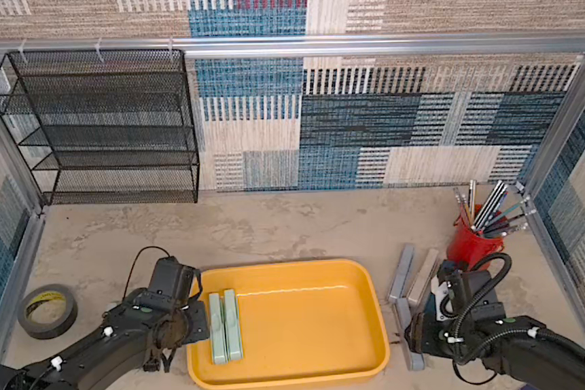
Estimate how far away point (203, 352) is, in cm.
95.2
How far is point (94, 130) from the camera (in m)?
1.123
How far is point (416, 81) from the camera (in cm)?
105.7
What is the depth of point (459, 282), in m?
0.754
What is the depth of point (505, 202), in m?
1.023
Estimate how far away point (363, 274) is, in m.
0.997
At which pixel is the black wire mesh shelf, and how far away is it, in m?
(87, 126), 1.110 m
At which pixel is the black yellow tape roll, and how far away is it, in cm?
(46, 313), 103.1 cm
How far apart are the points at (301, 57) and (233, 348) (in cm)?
57.3
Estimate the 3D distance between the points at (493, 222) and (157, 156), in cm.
74.0
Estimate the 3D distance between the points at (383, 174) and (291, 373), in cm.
56.9
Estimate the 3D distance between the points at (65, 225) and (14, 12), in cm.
46.3
